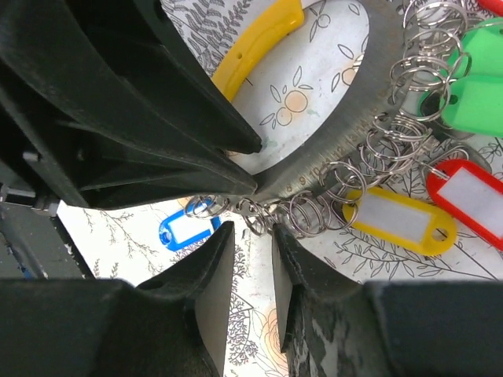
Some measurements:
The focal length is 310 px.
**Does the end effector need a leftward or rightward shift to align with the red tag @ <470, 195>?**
right

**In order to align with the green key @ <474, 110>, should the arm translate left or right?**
right

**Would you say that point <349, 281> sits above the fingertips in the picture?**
no

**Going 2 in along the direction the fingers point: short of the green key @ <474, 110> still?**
no

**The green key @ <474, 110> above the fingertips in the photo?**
yes

